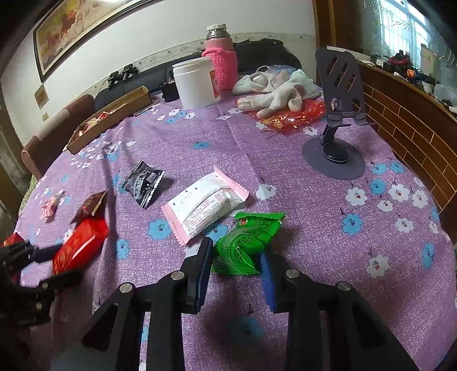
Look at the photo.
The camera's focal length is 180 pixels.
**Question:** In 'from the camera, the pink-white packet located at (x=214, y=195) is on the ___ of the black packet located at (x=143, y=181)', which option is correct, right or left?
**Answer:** right

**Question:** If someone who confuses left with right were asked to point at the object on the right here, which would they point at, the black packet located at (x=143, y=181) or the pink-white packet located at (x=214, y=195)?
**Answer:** the black packet

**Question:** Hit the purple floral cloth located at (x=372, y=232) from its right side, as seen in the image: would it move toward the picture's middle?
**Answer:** yes

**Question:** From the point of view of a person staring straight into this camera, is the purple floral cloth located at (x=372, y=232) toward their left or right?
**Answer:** left

